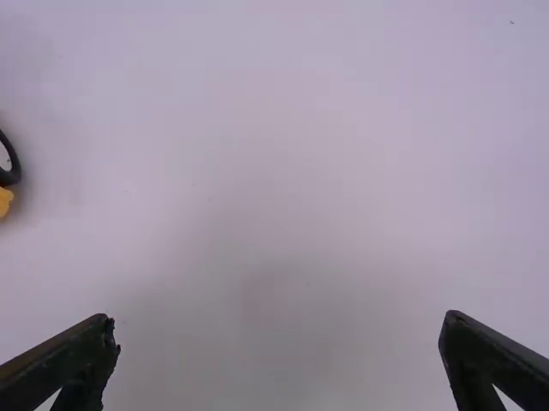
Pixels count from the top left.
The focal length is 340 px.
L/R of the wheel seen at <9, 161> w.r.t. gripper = left
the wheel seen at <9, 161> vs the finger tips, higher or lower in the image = higher
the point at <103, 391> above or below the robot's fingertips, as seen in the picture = below
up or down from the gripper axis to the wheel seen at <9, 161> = up
